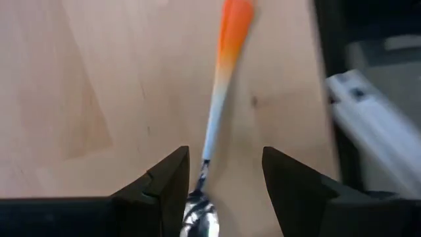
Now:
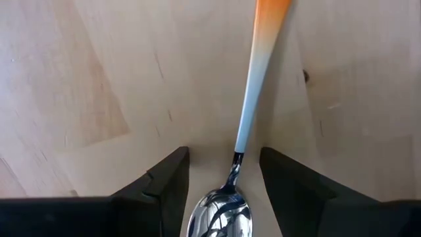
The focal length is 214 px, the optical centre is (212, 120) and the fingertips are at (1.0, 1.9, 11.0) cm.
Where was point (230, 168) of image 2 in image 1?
[198, 174]
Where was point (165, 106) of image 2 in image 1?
[145, 124]
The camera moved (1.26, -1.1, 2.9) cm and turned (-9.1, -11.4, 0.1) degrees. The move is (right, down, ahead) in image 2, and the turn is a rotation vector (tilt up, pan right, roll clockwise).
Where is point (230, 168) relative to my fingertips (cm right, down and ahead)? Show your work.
Same point in image 1: (198, 174)
Lens distortion: small
With the camera's turn undone = (198, 174) rotated by (9.1, 11.4, -0.1) degrees = (241, 139)
Disparity in y = 139 - 168 = -29 px
Pixels from centre = 139 - 120 = 19 px
Depth = (focal length × move down - pixels from centre × move ahead) / disparity = (214 × (-1.1) - 19 × 2.9) / (-29) = (-235.4 - 55.1) / (-29) = -290.5 / (-29) = 10.0 cm
Right of the camera = (x - centre x) × depth / focal length = (230 - 212) × 10.0 / 214 = 0.8 cm
Down from the camera = (y - centre y) × depth / focal length = (168 - 120) × 10.0 / 214 = 2.2 cm
Offset = (right, down, depth) - fingertips = (0.8, 2.2, 10.0) - (1.0, 1.9, 11.0) = (-0.2, 0.3, -1.0) cm
Between the fingers? yes
